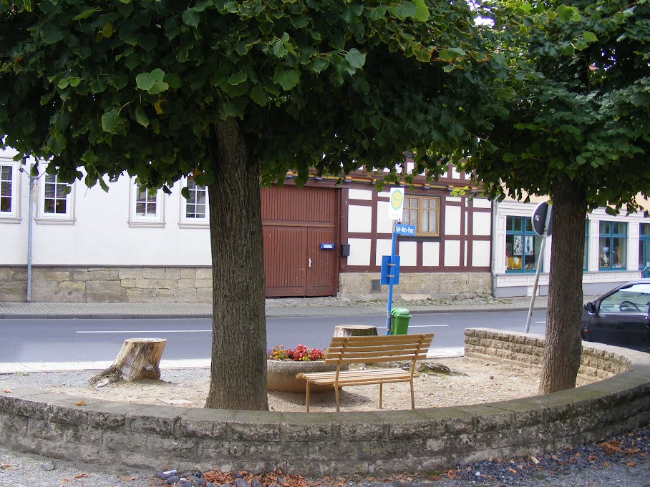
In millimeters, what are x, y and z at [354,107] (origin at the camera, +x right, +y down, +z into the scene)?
(205, -940, 5202)

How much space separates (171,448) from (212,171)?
2019mm

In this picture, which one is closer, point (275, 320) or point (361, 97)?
point (361, 97)

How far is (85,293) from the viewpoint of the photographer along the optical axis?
62.3 feet

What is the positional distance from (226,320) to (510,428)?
7.17 feet

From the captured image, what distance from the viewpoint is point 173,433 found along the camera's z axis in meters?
4.72

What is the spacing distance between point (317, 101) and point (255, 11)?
4.09ft

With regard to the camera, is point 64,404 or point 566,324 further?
point 566,324

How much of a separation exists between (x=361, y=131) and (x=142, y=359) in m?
4.24

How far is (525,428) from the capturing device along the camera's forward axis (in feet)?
17.4

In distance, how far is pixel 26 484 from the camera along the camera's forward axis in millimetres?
4480

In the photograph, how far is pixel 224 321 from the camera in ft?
18.7

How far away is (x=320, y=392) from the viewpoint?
7.80m

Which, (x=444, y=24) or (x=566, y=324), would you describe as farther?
(x=566, y=324)

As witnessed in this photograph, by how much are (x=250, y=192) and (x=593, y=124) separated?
2.83 metres

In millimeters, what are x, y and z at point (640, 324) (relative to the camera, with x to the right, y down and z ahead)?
(4487, 1151, 10814)

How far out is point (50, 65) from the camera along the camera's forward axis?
14.7 ft

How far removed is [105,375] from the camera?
8.21m

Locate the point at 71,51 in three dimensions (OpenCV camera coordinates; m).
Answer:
(-1.47, -1.11, 4.34)

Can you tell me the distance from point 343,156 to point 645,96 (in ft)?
7.66

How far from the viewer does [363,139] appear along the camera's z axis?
17.8 ft

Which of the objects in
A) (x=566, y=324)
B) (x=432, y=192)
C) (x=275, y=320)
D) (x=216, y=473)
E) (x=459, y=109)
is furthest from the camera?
(x=432, y=192)

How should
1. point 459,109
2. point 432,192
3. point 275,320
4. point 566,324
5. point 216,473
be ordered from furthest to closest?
point 432,192
point 275,320
point 566,324
point 459,109
point 216,473
